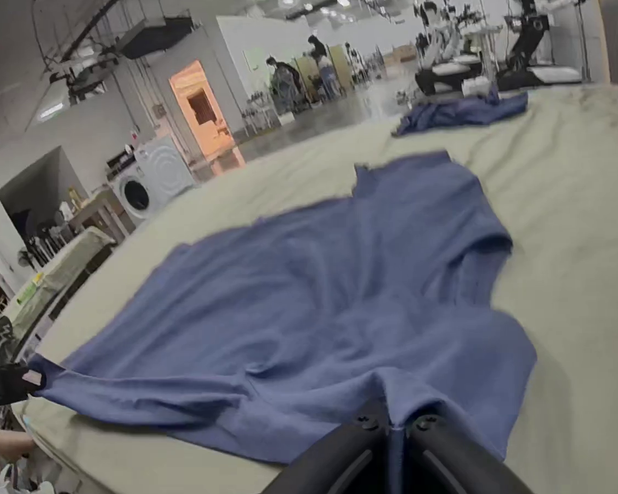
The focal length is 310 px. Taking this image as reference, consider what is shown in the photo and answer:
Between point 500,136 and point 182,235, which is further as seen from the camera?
point 182,235

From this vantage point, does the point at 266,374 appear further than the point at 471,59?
No

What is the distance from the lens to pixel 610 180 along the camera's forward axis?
27.1cm

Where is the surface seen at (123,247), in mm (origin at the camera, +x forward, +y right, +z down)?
(1158, -764, -13)

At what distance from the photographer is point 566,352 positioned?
157 millimetres

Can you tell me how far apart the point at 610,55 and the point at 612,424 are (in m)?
1.204

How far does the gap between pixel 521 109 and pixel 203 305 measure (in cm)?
79.7

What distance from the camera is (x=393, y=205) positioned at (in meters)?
0.424

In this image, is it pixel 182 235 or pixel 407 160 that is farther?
pixel 182 235

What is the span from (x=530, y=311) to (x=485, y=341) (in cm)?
6.3

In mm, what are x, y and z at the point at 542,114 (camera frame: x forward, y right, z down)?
(547, 519, -332)

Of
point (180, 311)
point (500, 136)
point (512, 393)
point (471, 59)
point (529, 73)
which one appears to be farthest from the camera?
point (471, 59)

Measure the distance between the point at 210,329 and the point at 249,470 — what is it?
0.202 m

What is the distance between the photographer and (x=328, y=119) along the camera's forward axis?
4.515m

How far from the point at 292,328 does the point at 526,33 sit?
2734 mm

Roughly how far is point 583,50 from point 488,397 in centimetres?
378.4

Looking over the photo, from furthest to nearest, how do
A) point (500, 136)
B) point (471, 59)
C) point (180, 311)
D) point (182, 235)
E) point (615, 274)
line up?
point (471, 59) > point (182, 235) > point (500, 136) > point (180, 311) > point (615, 274)

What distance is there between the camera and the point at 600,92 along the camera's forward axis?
1.879ft

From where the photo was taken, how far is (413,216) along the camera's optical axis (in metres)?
0.373

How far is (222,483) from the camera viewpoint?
198 mm

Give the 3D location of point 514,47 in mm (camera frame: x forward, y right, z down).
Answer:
(1817, 1511, -1698)

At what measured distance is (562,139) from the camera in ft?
1.345

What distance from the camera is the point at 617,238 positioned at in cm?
20.2
